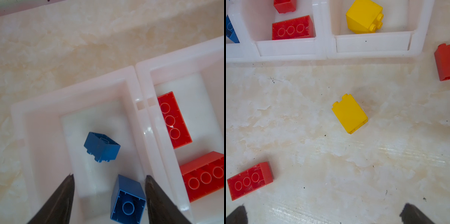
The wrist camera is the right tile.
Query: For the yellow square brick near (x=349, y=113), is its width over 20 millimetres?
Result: Yes.
